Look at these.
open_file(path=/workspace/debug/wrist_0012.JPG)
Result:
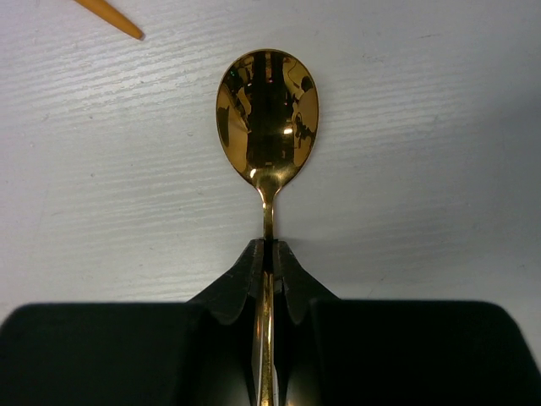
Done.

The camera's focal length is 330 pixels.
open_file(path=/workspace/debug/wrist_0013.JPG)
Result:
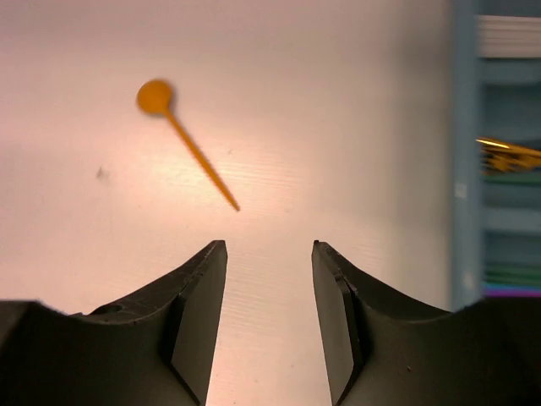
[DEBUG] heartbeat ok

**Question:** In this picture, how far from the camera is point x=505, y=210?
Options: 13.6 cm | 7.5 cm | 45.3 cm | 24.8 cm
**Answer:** 24.8 cm

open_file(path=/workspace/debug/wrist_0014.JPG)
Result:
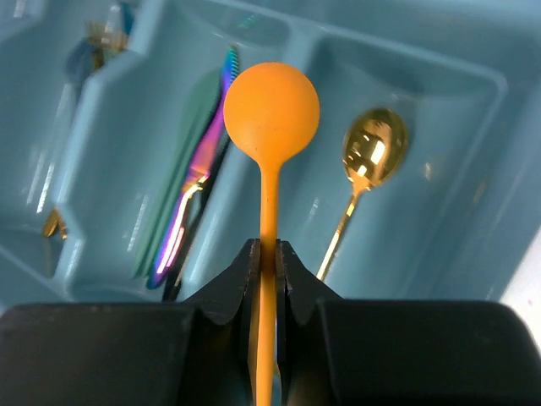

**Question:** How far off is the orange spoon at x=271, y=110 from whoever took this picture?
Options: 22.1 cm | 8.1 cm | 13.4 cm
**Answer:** 13.4 cm

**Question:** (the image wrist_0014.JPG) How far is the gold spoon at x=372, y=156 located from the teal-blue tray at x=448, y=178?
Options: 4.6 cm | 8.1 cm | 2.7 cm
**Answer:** 4.6 cm

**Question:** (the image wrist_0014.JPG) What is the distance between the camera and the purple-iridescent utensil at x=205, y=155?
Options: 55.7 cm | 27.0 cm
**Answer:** 27.0 cm

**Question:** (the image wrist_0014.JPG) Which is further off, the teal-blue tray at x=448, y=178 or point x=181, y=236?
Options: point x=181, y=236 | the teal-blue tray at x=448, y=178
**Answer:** point x=181, y=236

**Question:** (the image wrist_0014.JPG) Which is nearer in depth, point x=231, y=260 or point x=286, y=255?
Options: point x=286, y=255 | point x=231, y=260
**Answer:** point x=286, y=255

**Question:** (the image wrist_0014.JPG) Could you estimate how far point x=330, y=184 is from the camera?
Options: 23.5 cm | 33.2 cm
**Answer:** 23.5 cm

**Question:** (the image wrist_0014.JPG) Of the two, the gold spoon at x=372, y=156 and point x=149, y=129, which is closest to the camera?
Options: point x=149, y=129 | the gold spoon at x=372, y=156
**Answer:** the gold spoon at x=372, y=156

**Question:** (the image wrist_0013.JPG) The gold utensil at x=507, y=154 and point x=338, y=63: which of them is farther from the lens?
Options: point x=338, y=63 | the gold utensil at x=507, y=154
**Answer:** point x=338, y=63

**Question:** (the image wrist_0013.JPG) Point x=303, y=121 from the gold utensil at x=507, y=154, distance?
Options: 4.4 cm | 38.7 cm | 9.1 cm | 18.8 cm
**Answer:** 18.8 cm

